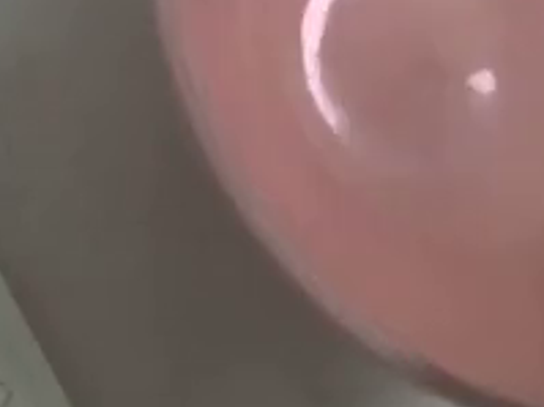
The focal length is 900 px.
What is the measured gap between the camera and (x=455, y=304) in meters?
0.168

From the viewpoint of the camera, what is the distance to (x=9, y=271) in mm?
184

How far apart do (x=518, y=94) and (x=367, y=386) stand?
0.244 feet

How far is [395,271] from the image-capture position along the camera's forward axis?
17.2 centimetres

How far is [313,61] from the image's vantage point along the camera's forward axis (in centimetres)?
19.3

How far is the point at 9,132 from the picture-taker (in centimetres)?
18.8

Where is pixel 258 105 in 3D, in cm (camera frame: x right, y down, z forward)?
(-0.3, -1.9, 17.5)

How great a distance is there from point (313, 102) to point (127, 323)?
61 millimetres

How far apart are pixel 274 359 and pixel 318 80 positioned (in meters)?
0.061

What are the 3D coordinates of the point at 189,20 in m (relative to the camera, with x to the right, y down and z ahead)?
(-0.012, -0.027, 0.133)

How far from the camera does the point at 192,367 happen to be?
0.192 m

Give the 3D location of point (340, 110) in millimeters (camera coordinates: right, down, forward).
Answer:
(14, -20, 194)

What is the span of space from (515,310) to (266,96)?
63 millimetres

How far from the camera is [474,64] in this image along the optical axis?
0.205 meters

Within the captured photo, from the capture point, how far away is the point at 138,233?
19.3 centimetres

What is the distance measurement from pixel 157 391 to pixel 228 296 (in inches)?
1.00

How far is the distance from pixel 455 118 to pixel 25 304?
0.333 ft

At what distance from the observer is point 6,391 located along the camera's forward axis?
17.3cm
